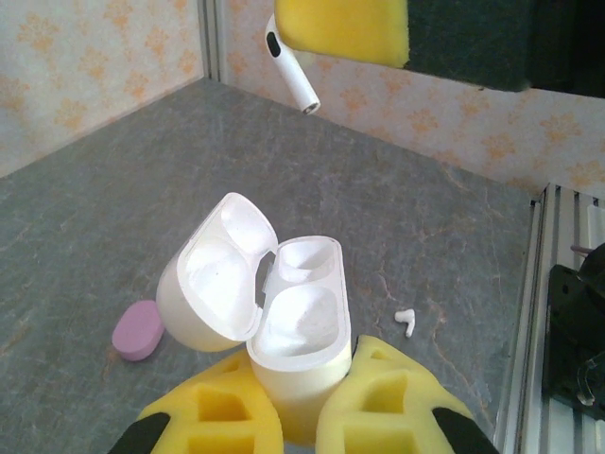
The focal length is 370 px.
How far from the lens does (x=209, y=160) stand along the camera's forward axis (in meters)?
0.61

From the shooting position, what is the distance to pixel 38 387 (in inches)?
13.40

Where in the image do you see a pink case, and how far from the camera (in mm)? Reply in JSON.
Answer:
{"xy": [140, 331], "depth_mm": 363}

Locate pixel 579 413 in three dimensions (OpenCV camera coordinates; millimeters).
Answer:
(284, 187, 371)

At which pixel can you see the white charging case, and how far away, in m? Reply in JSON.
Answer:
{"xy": [299, 322], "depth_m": 0.079}

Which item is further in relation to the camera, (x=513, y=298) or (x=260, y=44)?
(x=260, y=44)

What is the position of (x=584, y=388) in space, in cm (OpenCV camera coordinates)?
(29.1, 16.3, 37.4)

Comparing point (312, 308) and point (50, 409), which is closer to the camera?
point (312, 308)

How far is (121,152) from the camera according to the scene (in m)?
0.60

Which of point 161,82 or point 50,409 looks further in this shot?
point 161,82

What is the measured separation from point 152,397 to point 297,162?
41.5 centimetres

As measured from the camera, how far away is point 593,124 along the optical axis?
57.2cm

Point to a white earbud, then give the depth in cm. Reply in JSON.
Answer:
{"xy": [291, 66], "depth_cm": 10.6}

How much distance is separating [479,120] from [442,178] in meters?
0.13

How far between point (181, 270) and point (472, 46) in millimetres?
88

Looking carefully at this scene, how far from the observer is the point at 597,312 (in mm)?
385

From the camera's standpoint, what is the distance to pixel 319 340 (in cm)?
7.6

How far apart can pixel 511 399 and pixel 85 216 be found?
552 mm

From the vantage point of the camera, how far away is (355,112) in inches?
29.80

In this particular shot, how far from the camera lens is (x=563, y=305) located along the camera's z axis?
0.44 meters
